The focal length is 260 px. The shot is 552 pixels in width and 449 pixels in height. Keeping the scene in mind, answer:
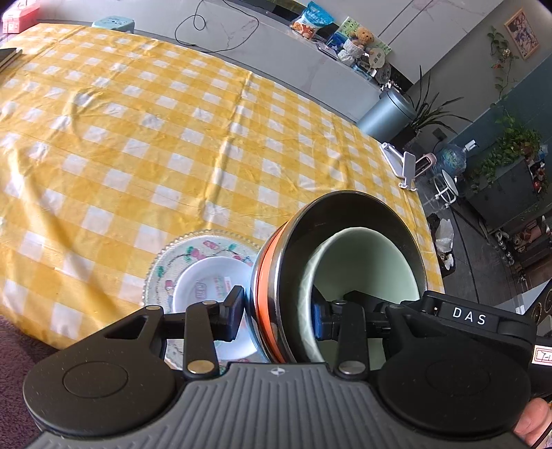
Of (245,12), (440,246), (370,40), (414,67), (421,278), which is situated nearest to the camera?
(421,278)

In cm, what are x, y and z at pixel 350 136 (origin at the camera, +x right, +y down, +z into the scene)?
(17.1, -22.0, 55.8)

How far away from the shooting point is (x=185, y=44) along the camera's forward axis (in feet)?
3.707

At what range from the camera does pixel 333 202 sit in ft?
0.480

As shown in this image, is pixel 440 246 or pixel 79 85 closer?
pixel 79 85

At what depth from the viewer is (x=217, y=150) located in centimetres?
33.1

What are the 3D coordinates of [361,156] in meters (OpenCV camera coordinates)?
(0.186, -0.163, 0.533)

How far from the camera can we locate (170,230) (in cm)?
24.9

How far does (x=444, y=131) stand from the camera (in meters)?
1.858

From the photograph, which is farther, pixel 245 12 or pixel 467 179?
pixel 467 179

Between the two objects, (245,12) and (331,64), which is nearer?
(245,12)

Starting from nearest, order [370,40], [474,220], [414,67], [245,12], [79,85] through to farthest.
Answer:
[79,85], [245,12], [370,40], [414,67], [474,220]

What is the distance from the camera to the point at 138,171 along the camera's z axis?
0.258m

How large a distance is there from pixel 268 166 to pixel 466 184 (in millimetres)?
2165

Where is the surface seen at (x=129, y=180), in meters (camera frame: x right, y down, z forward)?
(-0.162, -0.056, 0.248)

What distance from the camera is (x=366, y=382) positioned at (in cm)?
5.5

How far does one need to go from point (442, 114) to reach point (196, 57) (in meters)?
1.824

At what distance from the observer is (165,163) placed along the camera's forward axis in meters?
0.281

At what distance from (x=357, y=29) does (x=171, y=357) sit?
1817 mm

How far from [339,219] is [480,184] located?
276.8 centimetres

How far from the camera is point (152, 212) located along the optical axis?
246mm

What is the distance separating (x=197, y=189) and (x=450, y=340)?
0.922 ft

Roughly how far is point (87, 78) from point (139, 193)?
0.831 feet
